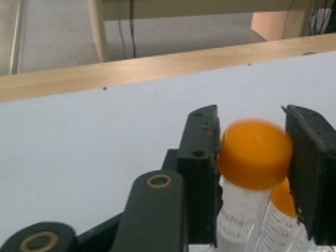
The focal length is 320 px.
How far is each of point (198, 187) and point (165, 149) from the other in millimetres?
224

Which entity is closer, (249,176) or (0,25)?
(249,176)

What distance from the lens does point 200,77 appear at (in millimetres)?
410

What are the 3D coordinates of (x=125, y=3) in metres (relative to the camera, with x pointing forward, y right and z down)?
(1.495, -0.186, -0.558)

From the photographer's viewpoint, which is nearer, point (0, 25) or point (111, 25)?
point (111, 25)

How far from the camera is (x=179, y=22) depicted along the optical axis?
2432mm

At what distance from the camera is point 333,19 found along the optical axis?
1.429 metres

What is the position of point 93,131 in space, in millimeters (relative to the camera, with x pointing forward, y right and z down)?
(324, -71, 6)

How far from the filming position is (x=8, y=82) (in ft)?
1.435

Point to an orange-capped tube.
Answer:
(255,153)

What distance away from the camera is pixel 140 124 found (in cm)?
33.3

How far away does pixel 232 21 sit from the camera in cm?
248.1

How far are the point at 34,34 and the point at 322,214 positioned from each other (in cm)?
248.7

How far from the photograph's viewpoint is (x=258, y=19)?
224.1cm

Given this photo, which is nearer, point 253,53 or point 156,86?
point 156,86

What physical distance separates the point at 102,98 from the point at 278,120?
199 millimetres

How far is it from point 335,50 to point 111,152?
1.460ft

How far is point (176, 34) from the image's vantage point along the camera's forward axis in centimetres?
224.4
